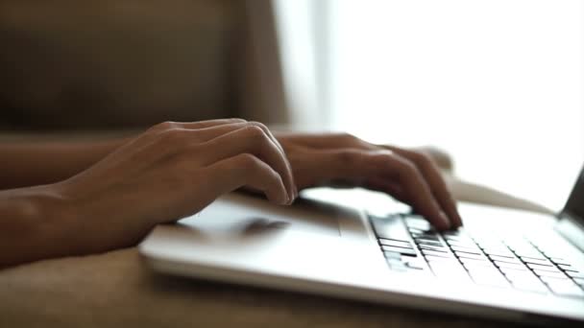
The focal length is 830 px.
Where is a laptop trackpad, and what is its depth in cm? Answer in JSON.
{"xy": [263, 218], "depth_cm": 47.1}
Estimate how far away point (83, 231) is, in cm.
42.6
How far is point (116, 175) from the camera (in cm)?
44.4
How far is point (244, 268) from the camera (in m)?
0.38
